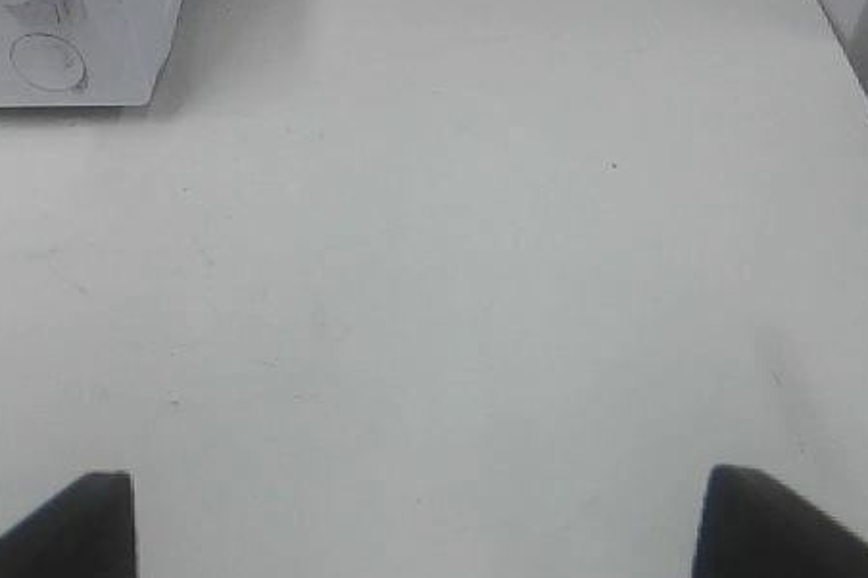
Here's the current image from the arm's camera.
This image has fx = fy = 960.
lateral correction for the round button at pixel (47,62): Left
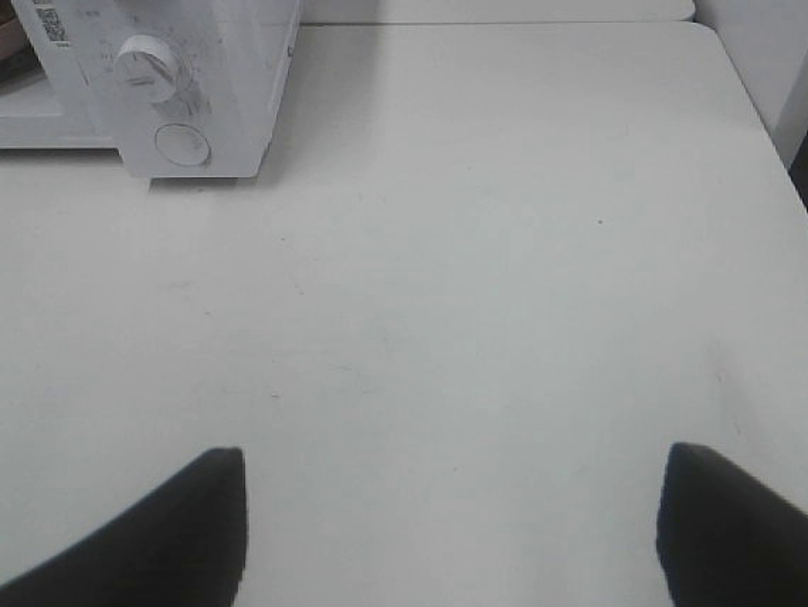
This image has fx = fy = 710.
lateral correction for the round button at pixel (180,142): Left
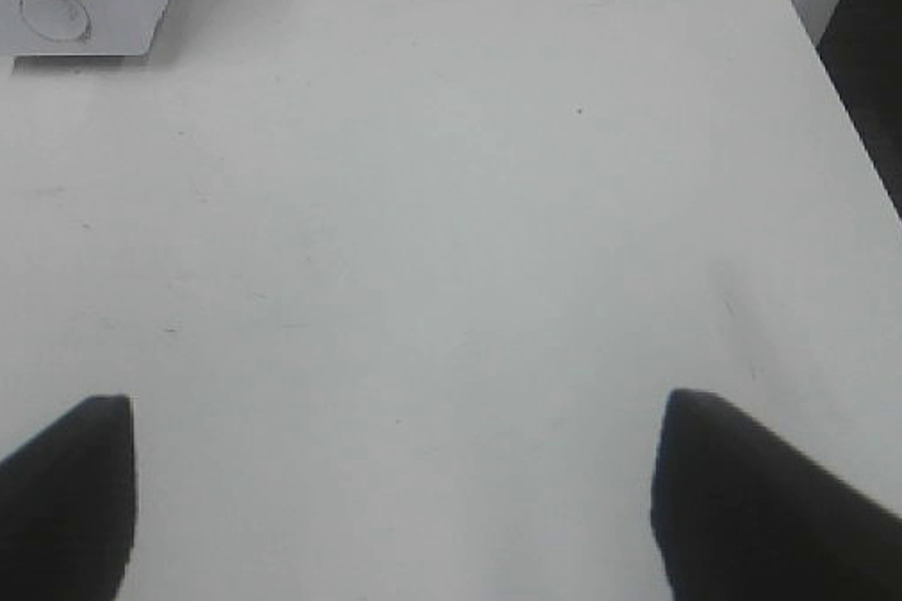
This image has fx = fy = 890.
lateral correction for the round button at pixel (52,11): Left
